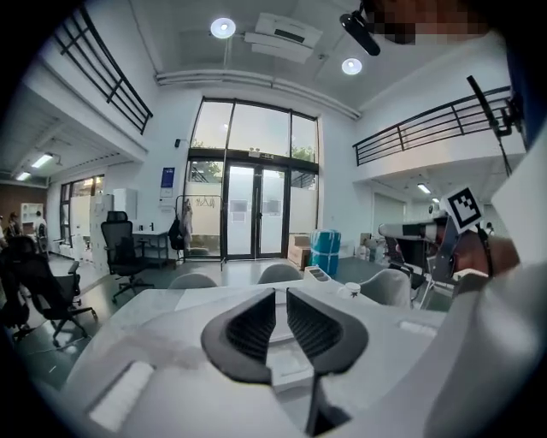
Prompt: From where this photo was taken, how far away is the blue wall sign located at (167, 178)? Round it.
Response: The camera sees the blue wall sign located at (167, 178) at a depth of 215 centimeters.

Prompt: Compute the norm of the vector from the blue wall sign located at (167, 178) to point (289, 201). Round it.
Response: A string stretched from the blue wall sign located at (167, 178) to point (289, 201) would measure 287 centimeters.

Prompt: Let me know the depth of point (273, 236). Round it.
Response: Measured from the camera, point (273, 236) is 323 centimeters away.

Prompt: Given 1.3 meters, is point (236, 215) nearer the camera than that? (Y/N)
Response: N

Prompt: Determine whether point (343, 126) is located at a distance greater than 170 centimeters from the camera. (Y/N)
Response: Y

